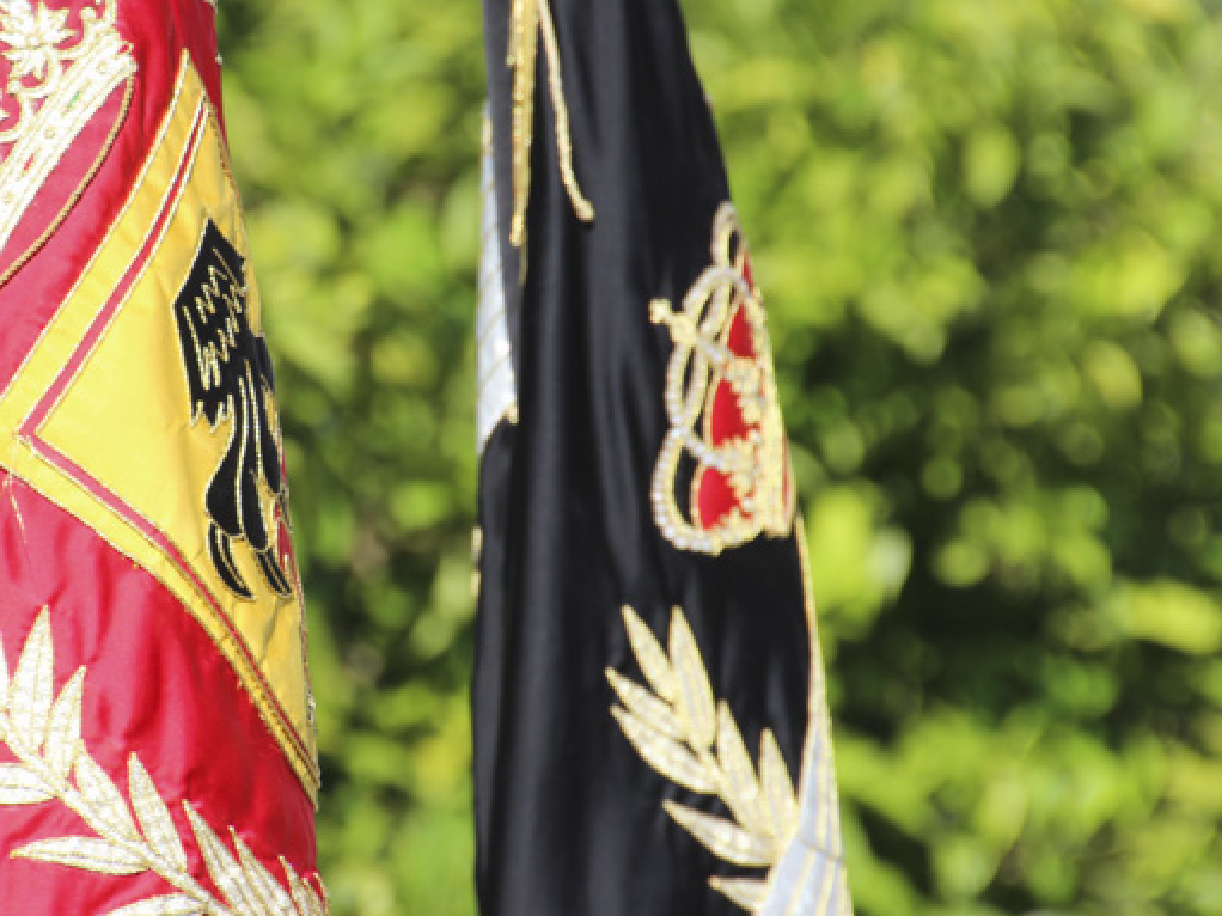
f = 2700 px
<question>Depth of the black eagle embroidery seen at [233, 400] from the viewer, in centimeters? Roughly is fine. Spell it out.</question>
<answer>one hundred twelve centimetres</answer>
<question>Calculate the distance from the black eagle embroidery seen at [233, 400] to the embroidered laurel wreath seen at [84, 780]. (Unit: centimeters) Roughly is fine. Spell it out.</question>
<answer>seventeen centimetres</answer>
